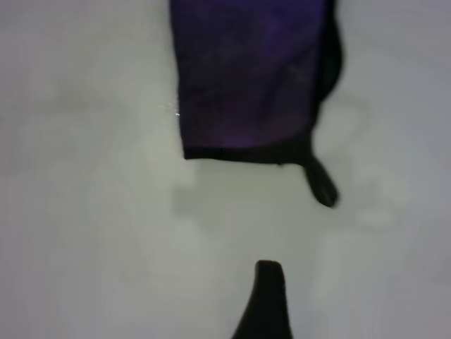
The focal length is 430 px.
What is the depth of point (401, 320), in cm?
36.5
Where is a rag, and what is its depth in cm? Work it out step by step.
Pixel: (250, 71)
Edge pixels: (179, 103), (321, 103)
Size in the image = 321 - 179 = 142 px
True size ≈ 11.1 cm
Distance from the camera = focal length × true size / size in the image = 430 × 11.1 / 142 = 33.6 cm
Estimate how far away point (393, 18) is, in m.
0.34
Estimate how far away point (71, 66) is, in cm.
32.1
